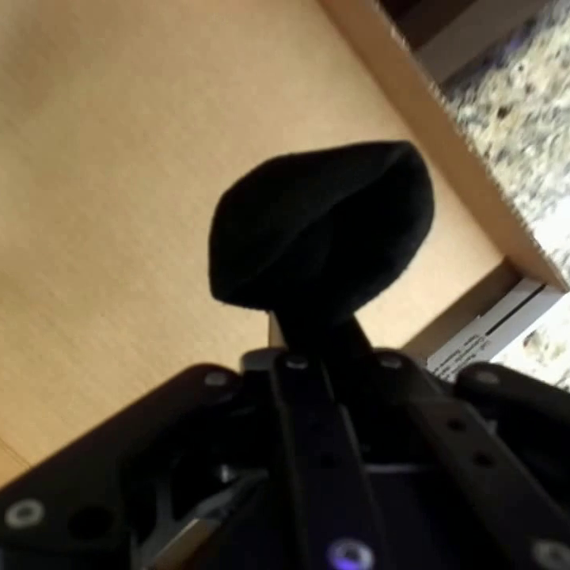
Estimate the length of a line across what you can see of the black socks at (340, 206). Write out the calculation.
Real size ≈ 5.3 cm
Edge pixels: (236, 305), (410, 142)
Size in the image = √((410 - 236)² + (305 - 142)²) = 238 px
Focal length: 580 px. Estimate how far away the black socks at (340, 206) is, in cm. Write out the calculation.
Depth = focal length × real size / size in the image = 580 × 5.3 / 238 = 12.9 cm
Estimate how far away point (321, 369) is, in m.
0.128
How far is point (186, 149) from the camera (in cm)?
33.1
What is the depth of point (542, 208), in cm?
37.0
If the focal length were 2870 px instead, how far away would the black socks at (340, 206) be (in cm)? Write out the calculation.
Depth = focal length × real size / size in the image = 2870 × 5.3 / 238 = 63.9 cm
